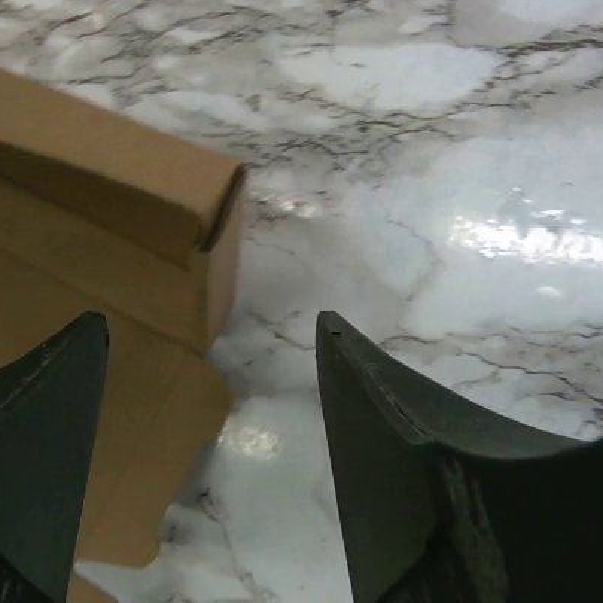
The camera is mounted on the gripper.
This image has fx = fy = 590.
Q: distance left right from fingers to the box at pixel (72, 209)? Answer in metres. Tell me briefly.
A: Just about 0.06 metres left.
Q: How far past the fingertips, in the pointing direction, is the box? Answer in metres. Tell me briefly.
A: Roughly 0.08 metres ahead of the tips.
